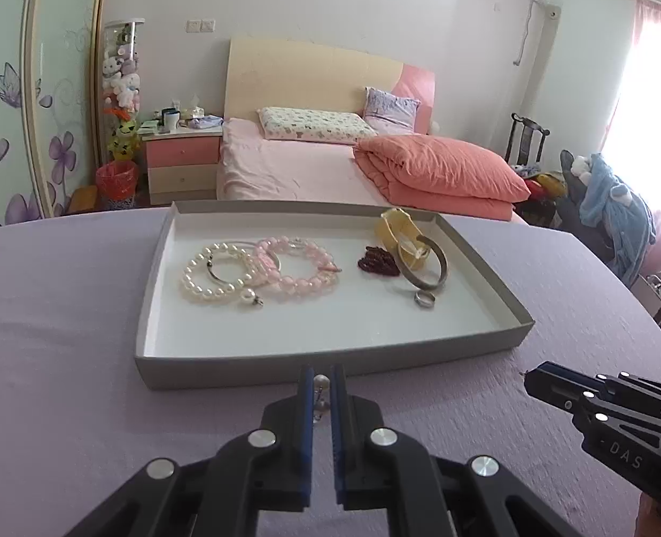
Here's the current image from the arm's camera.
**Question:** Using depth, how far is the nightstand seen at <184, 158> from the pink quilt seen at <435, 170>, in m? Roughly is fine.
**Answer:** ~1.4 meters

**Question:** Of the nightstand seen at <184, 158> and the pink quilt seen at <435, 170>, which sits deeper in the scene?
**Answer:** the nightstand

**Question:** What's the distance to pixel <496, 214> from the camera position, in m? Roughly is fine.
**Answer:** ~1.3 meters

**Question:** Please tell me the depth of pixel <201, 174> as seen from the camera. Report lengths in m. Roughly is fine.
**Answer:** ~1.8 meters

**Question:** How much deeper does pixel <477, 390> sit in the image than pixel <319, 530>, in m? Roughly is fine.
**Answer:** ~0.1 meters

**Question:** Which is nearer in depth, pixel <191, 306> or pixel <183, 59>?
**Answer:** pixel <191, 306>

